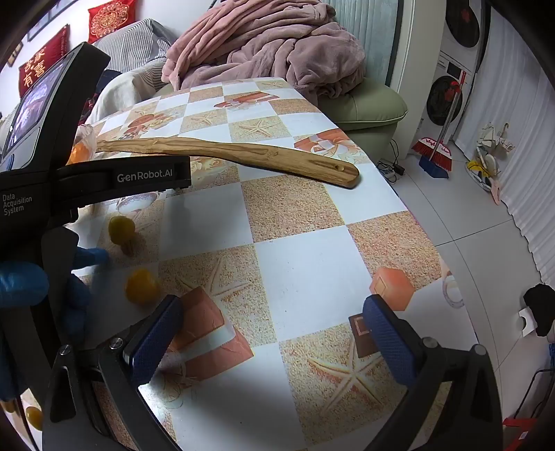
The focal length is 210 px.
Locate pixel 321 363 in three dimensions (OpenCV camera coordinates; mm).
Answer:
(25, 65, 94)

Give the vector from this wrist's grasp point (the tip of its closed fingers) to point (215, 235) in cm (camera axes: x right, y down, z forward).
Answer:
(-4.0, -3.7, 1.3)

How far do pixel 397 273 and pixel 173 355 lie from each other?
145 mm

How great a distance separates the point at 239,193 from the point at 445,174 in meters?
1.62

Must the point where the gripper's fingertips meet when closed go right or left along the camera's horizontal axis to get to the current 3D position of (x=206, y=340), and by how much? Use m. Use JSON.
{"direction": "left", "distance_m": 0.036}

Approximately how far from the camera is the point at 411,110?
902 mm

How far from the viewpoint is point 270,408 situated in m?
0.08

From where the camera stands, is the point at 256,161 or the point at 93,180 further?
the point at 256,161

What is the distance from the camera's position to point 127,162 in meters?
0.09

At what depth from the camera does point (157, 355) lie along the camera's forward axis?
73 mm

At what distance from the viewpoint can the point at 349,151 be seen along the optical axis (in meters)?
0.20

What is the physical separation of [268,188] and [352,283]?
9.8 cm

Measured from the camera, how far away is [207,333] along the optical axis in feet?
0.34

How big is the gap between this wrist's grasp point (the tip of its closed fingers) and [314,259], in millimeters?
34

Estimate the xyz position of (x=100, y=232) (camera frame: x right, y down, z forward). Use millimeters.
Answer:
(-153, -3, 144)

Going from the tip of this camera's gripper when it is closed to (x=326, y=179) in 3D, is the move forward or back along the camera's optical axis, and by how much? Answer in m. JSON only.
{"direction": "forward", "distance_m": 0.038}

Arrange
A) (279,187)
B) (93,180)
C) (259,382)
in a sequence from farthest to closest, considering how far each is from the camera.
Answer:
(279,187), (259,382), (93,180)

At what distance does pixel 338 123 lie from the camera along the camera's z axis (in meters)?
0.62

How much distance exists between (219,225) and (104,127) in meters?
0.40

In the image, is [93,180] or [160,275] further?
[160,275]

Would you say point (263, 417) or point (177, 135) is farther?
point (177, 135)

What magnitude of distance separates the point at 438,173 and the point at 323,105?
3.645 ft

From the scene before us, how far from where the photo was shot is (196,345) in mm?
100

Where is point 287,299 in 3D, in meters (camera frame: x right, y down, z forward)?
(0.008, 0.035, 0.116)

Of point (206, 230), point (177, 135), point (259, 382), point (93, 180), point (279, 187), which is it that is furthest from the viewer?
point (177, 135)

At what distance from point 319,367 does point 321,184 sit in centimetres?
13.7

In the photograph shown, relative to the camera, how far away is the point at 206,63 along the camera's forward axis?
1.672 ft
